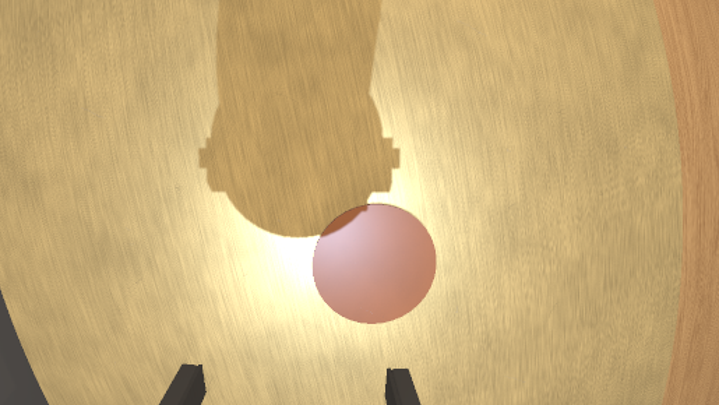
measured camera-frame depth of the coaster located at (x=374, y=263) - 0.294 m
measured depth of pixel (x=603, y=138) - 0.300 m
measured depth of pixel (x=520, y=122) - 0.292 m
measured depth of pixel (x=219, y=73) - 0.269 m
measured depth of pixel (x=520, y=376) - 0.326 m
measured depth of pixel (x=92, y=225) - 0.276 m
